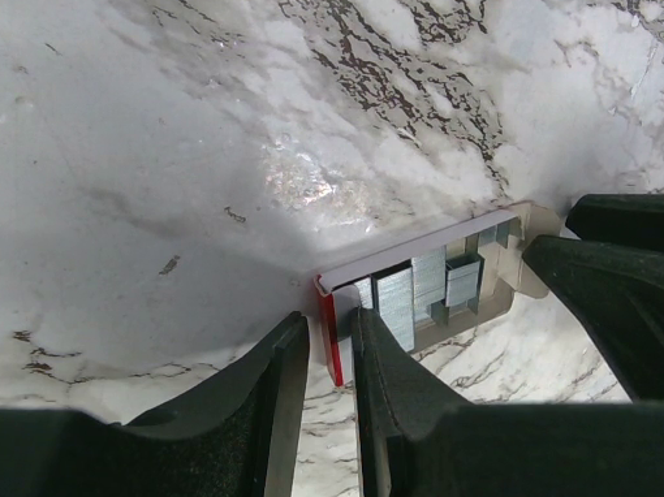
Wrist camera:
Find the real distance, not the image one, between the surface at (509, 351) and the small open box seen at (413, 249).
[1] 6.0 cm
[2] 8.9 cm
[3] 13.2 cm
2
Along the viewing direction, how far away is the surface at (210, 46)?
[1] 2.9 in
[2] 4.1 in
2
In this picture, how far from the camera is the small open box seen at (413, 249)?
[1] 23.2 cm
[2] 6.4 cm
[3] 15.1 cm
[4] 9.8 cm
3
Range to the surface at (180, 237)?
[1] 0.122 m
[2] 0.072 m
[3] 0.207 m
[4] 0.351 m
1
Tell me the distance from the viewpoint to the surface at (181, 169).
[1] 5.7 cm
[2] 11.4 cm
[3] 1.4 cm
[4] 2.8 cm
2
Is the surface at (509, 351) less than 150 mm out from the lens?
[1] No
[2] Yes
1
